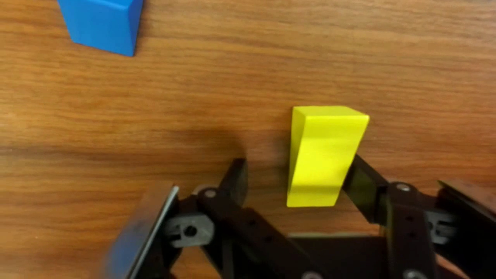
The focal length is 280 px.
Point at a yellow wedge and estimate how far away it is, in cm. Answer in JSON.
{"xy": [325, 159], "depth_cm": 15.1}
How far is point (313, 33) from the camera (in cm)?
15.8
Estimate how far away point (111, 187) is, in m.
0.18
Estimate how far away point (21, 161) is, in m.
0.17
